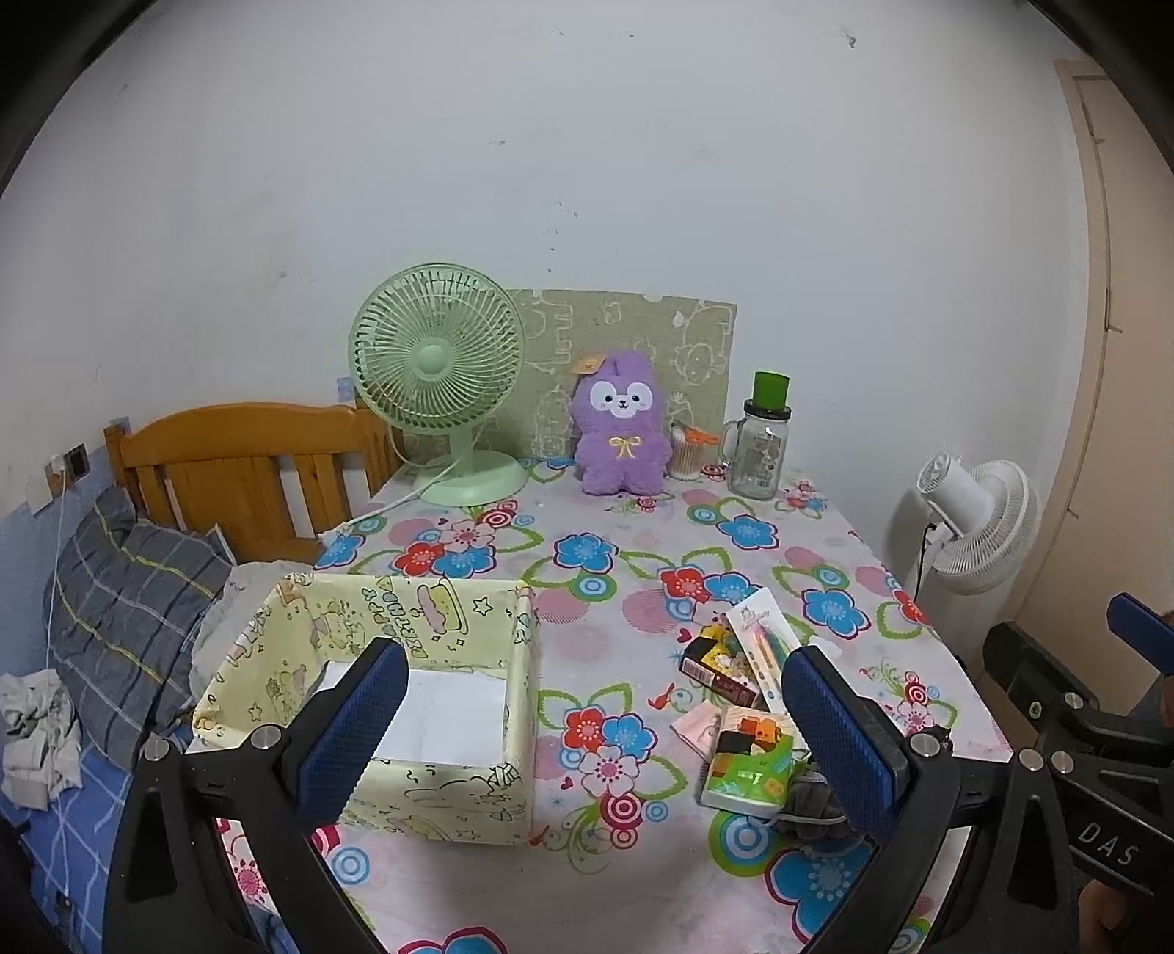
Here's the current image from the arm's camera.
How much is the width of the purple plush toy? 0.124 metres.
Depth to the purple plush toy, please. 0.636 metres.
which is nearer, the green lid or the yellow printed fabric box The yellow printed fabric box.
